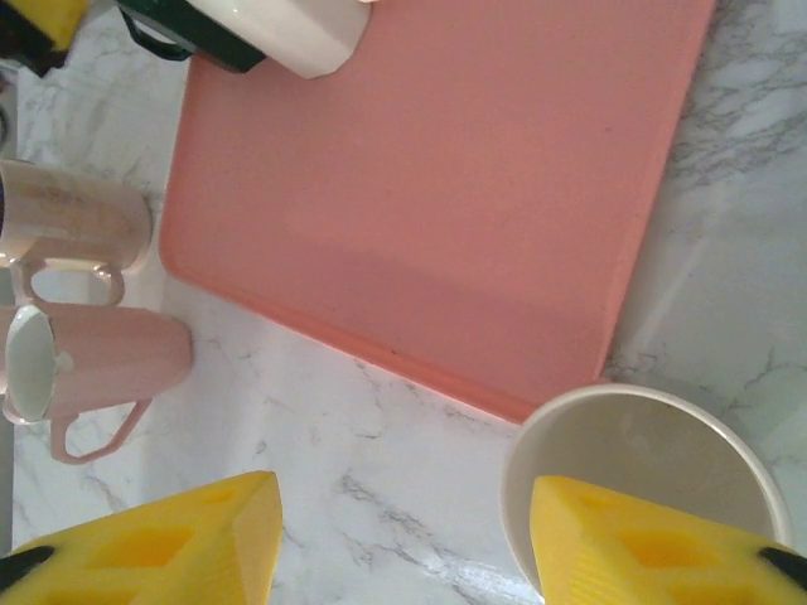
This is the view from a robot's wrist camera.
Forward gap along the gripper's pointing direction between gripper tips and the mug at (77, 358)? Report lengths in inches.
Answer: 8.7 in
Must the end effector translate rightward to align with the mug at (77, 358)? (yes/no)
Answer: No
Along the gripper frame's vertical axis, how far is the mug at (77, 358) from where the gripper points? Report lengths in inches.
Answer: Down by 4.0 in
